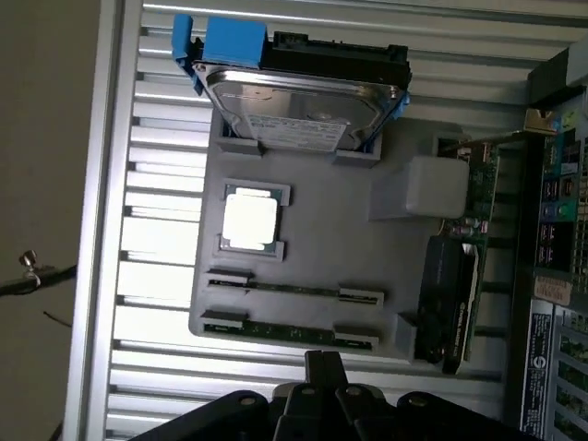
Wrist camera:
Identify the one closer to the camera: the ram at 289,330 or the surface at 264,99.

the surface at 264,99

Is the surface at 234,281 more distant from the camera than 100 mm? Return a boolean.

true

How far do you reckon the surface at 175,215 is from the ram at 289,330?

around 141 mm

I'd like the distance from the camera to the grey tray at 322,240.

around 312 mm

